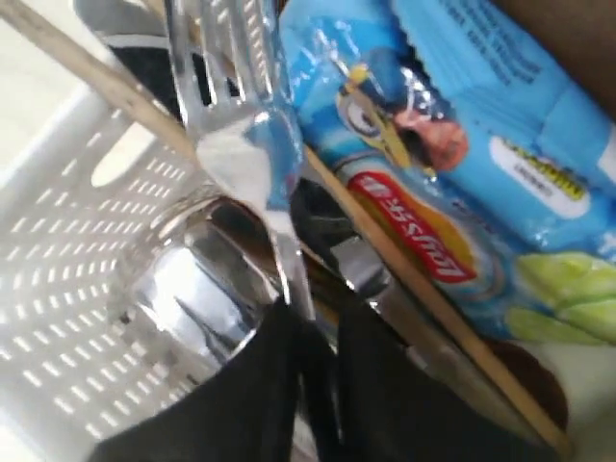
Q: Pick the farther one: the spot at pixel (533, 199) or the spot at pixel (38, 111).
A: spot at pixel (38, 111)
Q: The spot at pixel (575, 186) — depth? In cm, please. A rough figure will do. Just the number.
A: 9
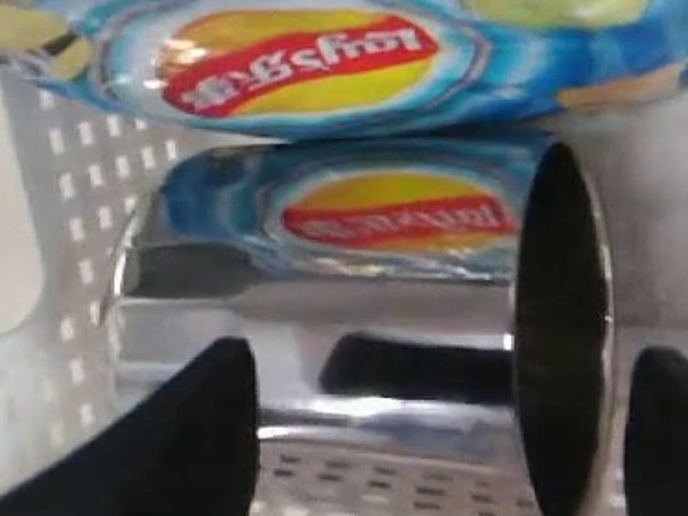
Q: Pick the farther one: the spot at pixel (340, 63) or the spot at pixel (154, 290).
A: spot at pixel (154, 290)
Q: The spot at pixel (294, 23) — depth? In cm, please. A rough figure will do. Just the number.
A: 12
